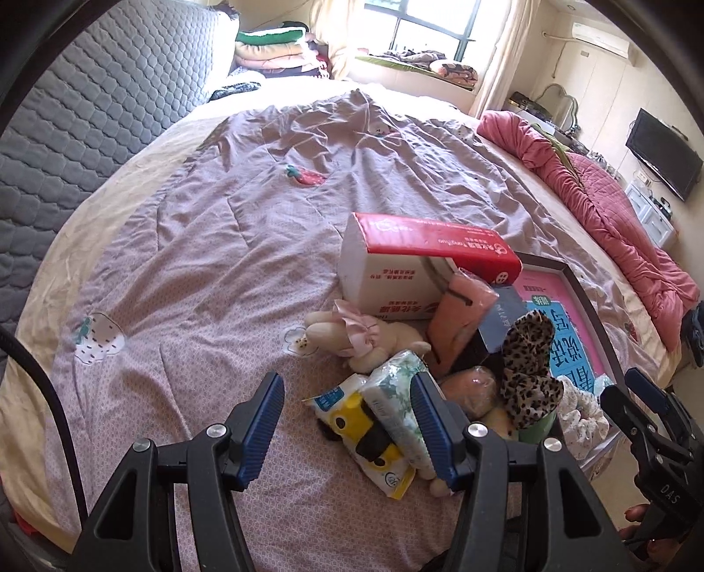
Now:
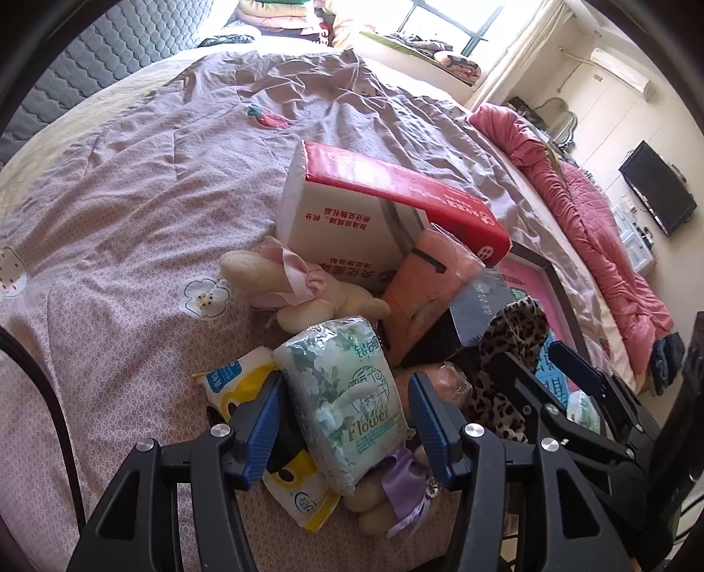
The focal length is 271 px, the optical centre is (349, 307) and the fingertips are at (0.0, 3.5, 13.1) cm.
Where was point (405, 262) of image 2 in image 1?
[443, 298]
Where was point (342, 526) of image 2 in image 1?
[418, 494]
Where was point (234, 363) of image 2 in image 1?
[337, 388]
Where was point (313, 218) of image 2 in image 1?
[376, 277]
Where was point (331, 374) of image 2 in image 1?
[405, 394]
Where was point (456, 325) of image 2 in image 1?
[484, 339]
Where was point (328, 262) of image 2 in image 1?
[387, 305]
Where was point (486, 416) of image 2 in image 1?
[512, 400]
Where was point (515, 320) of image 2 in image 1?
[526, 328]
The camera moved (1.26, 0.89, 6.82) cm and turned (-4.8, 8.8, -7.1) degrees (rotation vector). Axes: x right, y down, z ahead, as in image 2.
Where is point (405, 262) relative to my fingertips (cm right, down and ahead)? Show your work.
Same point in image 1: (443, 298)
Lens distortion: small
With the camera's turn undone = (443, 298) rotated by (4.8, -8.8, 7.1) degrees = (401, 285)
Parallax in y = 285 − 262 = 23 px
Pixels from centre = 285 − 307 = -22 px
Depth = (focal length × move down − pixels from centre × move ahead) / parallax = (271 × 0.89 − (-22) × 6.82) / 23 = (241.19 − (-150.04)) / 23 = 391.23 / 23 = 17.0 cm
Right of the camera ≈ 3.7 cm
Down from the camera ≈ -2.9 cm
From the fingertips = (right, down, depth) − fingertips = (3.7, -2.9, 17.0) − (0.0, 3.5, 13.1) = (3.7, -6.4, 3.9) cm
Is that point where the fingertips would close? no
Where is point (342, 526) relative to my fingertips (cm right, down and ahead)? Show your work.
Same point in image 1: (418, 494)
Lens distortion: too large to triangulate
Estimated depth ≈ 11.7 cm
Right of the camera ≈ -0.4 cm
Down from the camera ≈ 12.5 cm
From the fingertips = (right, down, depth) − fingertips = (-0.4, 12.5, 11.7) − (0.0, 3.5, 13.1) = (-0.4, 9.0, -1.4) cm
Is that point where the fingertips would close? no
